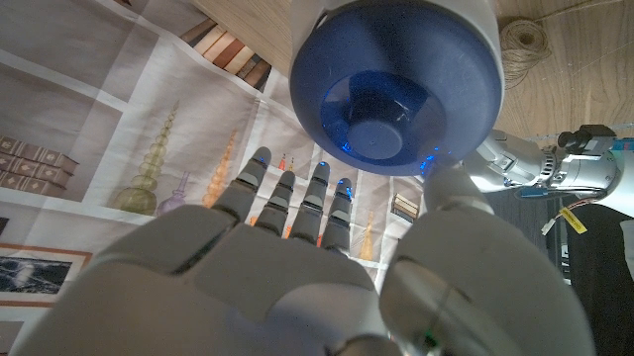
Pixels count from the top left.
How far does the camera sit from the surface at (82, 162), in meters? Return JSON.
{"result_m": 0.343}

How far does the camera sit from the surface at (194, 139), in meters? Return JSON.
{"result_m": 0.440}

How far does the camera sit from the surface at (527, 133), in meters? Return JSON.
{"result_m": 0.563}

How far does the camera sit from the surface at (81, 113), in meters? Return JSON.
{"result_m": 0.342}

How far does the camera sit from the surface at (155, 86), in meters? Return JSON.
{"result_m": 0.403}

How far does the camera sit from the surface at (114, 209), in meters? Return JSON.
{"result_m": 0.362}

